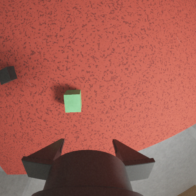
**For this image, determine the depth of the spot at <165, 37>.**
254 millimeters.

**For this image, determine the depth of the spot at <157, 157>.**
1236 millimeters.

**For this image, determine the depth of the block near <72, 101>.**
235 millimeters.

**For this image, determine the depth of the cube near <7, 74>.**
215 millimeters.

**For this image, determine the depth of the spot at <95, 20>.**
232 millimeters.

